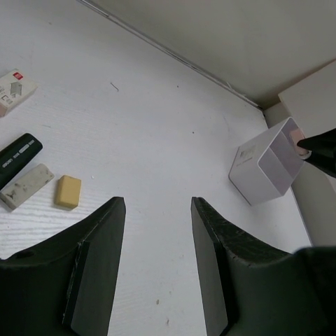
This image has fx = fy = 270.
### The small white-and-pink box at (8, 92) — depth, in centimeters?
29.4

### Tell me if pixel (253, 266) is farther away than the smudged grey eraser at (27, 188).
No

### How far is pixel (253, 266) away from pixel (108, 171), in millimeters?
334

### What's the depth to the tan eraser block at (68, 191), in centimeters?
30.0

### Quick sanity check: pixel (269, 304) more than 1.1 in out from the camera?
Yes

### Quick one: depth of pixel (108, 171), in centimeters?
36.3

